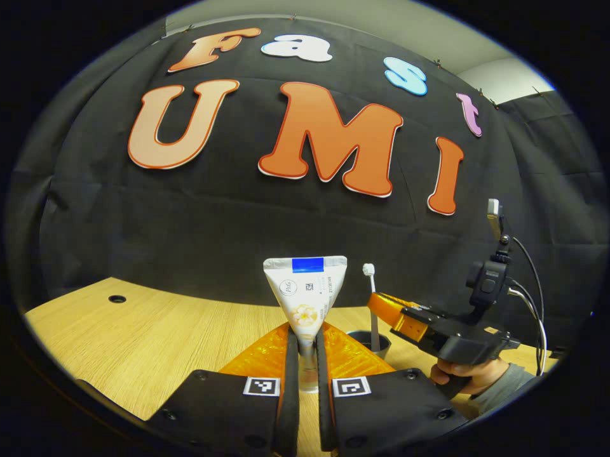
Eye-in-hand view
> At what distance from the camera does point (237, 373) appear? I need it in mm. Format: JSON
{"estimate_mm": 69}
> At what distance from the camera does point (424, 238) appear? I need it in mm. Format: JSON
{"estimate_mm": 605}
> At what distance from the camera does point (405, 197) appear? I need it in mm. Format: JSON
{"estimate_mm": 570}
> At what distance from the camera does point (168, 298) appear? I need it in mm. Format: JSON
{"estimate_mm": 437}
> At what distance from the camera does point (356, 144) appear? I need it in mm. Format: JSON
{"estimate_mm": 506}
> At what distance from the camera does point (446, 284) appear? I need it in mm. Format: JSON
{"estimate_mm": 670}
